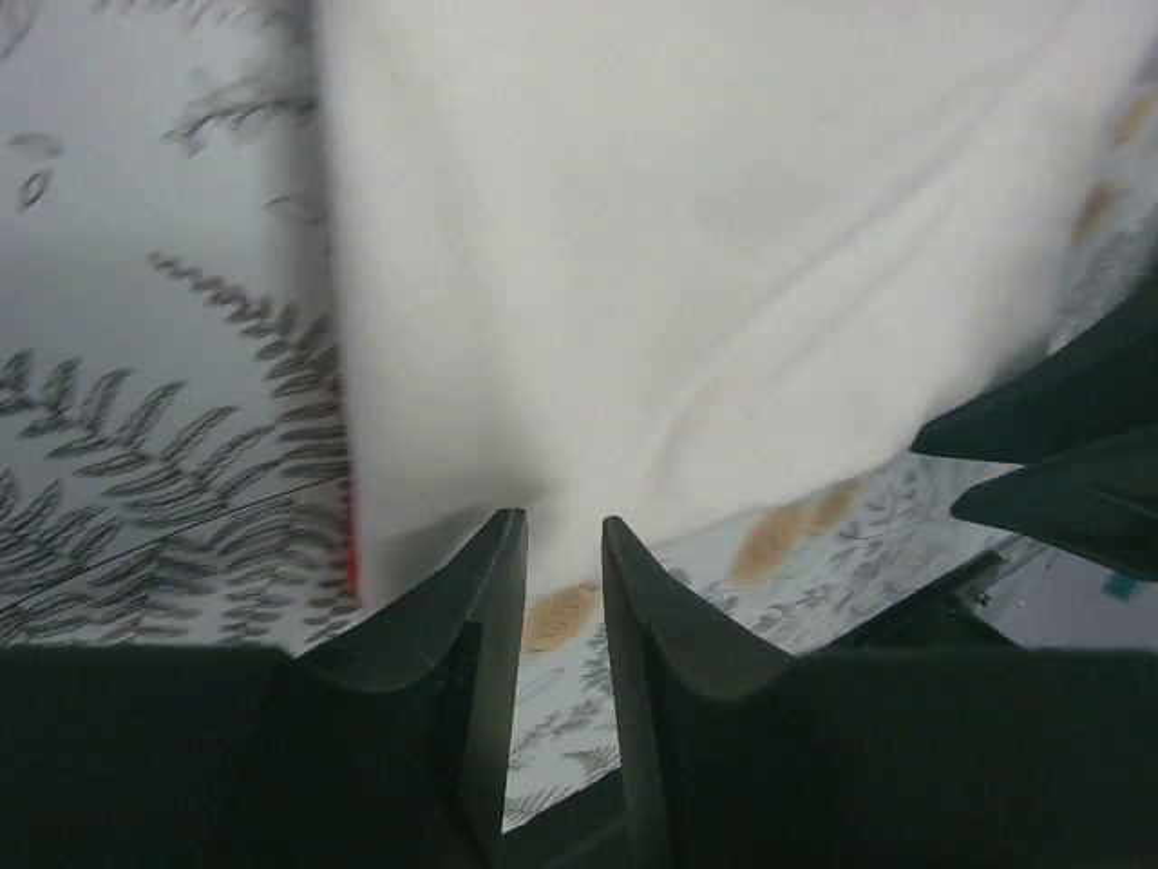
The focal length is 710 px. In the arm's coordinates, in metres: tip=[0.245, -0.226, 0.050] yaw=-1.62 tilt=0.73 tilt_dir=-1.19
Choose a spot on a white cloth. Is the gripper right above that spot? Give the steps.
White cloth: pixel (686, 236)
Going straight down, the gripper lands at: (485, 466)
Error right in the picture: about 0.060 m
Error up in the picture: about 0.043 m
Picture right, in the arm's axes = (cos(yaw), sin(yaw)) = (cos(-1.62), sin(-1.62)) = (-0.049, -0.999)
Picture up, in the arm's axes = (-sin(yaw), cos(yaw)) = (0.999, -0.049)
Move = error right * picture right + error up * picture up = 0.060 * (-0.049, -0.999) + 0.043 * (0.999, -0.049) = (0.040, -0.062) m
Goal = tip + move = (0.245, -0.226) + (0.040, -0.062) = (0.285, -0.288) m
Distance to move = sqrt(0.040^2 + (-0.062)^2) = 0.074 m
Lined up (within 0.02 m)? 0.074 >= 0.02, so no
